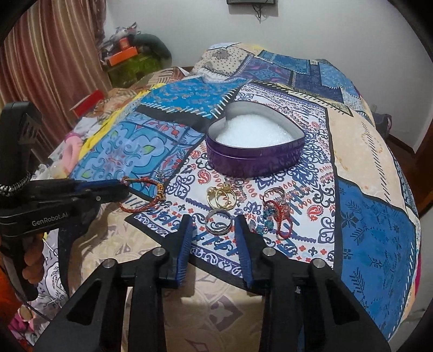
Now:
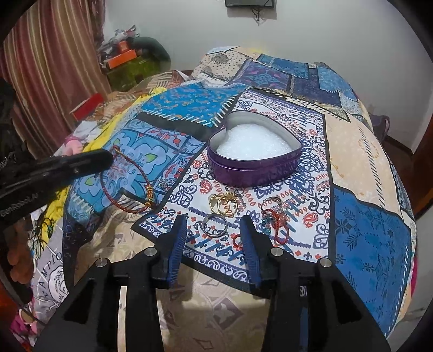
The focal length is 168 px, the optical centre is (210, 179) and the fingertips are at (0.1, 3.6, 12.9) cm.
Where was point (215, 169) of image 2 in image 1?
[214, 160]
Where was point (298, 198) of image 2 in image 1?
[302, 190]
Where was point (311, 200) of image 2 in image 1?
[316, 192]
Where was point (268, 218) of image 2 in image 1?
[270, 210]
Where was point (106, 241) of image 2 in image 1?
[100, 233]
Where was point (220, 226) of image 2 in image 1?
[218, 218]
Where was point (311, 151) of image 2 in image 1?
[314, 143]
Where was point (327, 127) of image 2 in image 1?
[330, 120]
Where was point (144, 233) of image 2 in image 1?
[139, 225]
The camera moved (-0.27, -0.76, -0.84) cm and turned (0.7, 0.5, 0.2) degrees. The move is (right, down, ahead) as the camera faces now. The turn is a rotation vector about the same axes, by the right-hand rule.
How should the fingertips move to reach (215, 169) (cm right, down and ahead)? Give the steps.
Same point in image 1: (214, 160)
Lens distortion: small
With the camera's turn undone = (214, 160) rotated by (-0.7, -0.5, -0.2) degrees = (212, 162)
Parallax in y = 162 − 169 = -7 px, too small to triangulate
Depth by eye ≈ 16.5 cm
Right of the camera = (x − centre x) × depth ÷ focal length = (215 − 210) × 16.5 ÷ 168 = 0.5 cm
Down from the camera = (y − centre y) × depth ÷ focal length = (169 − 179) × 16.5 ÷ 168 = -1.0 cm
Offset = (right, down, depth) − fingertips = (0.5, -1.0, 16.5) − (0.1, 3.6, 12.9) = (0.4, -4.6, 3.6) cm
Is that point where the fingertips would close? no
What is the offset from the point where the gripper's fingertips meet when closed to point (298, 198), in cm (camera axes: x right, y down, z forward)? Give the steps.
Same point in image 1: (302, 190)
Lens distortion: too large to triangulate
Depth by eye ≈ 14.7 cm
Right of the camera ≈ 8.6 cm
Down from the camera ≈ 1.9 cm
Offset = (right, down, depth) − fingertips = (8.6, 1.9, 14.7) − (0.1, 3.6, 12.9) = (8.5, -1.7, 1.8) cm
Is that point where the fingertips would close? no
